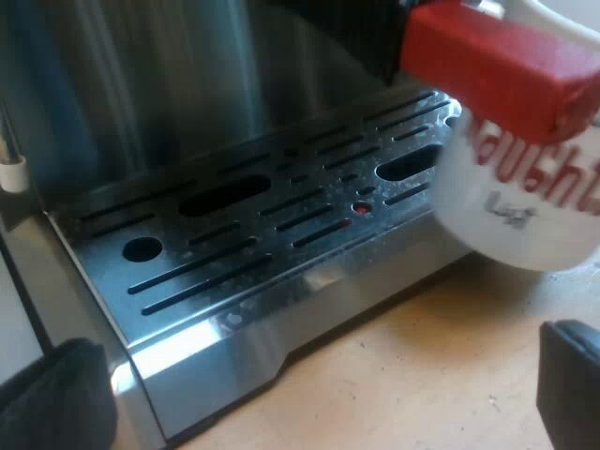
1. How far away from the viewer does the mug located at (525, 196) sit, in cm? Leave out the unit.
21.1
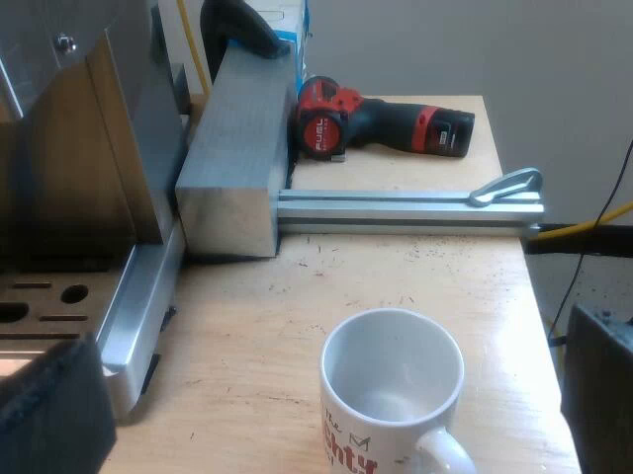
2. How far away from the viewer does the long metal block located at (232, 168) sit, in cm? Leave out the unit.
52.4
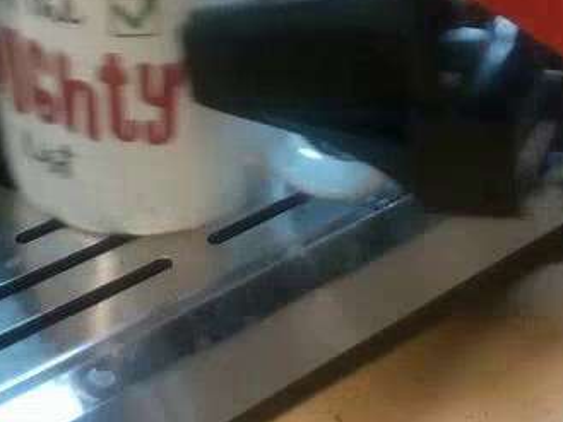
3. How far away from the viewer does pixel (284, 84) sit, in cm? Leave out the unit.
23.0
